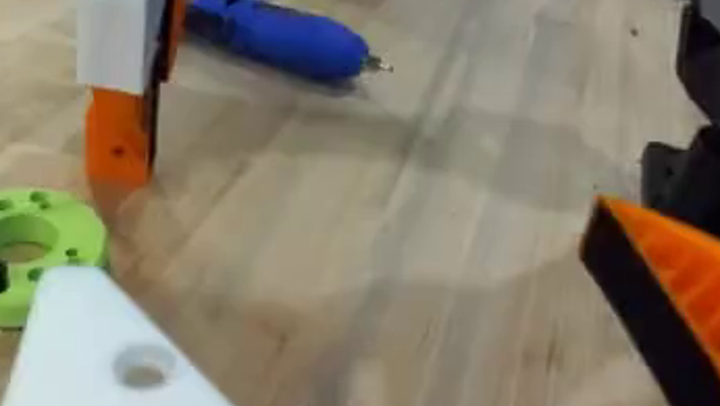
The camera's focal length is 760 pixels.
true distance the spot at pixel <633, 290> to the spot at pixel <94, 119> (centimetres): 32.6
farthest of the spot at pixel <537, 80> and the spot at pixel <633, 290>: spot at pixel <537, 80>
the spot at pixel <23, 284> distance from viewpoint (centimetres): 33.9
3D dist the spot at pixel <23, 284> to the spot at pixel <537, 80> (centimetres): 48.0
camera range to the spot at pixel <113, 211> (centimetres): 42.5
the spot at pixel <302, 375> depth (from camera) (centimetres): 36.3
nearest pick (the spot at pixel <714, 375>, the spot at pixel <94, 119>): spot at pixel <714, 375>
